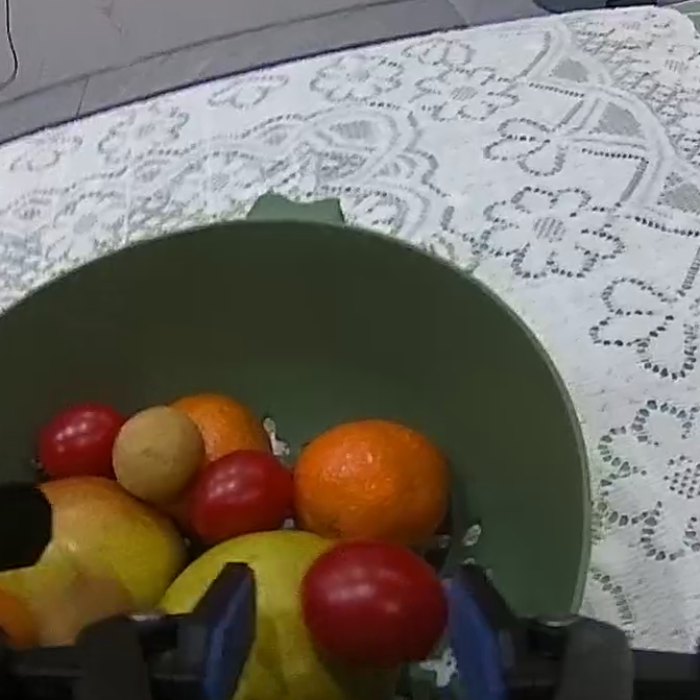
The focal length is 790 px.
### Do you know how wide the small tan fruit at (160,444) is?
25 mm

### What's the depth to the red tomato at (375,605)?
145 mm

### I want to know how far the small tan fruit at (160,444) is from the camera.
219 mm

